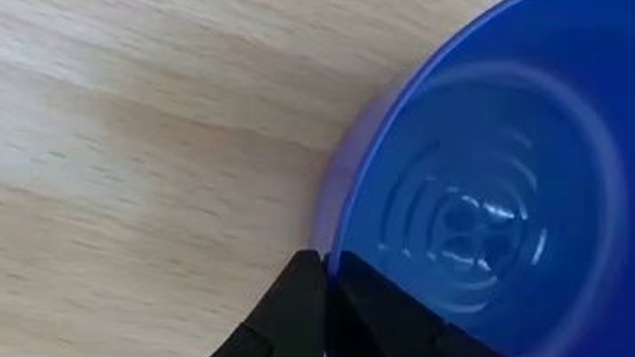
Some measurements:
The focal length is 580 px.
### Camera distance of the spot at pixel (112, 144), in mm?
From the lens, the spot at pixel (112, 144) is about 140 millimeters away.

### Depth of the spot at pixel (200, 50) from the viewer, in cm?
Along the camera's viewing axis, the spot at pixel (200, 50) is 14.4 centimeters out.

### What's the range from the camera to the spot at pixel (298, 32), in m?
The camera is separated from the spot at pixel (298, 32) by 0.151 meters.

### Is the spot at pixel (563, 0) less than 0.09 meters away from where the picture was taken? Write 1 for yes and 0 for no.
0

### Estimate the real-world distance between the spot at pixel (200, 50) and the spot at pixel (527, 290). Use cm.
The real-world distance between the spot at pixel (200, 50) and the spot at pixel (527, 290) is approximately 11.3 centimeters.

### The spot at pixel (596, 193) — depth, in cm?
The spot at pixel (596, 193) sits 16.8 centimeters from the camera.

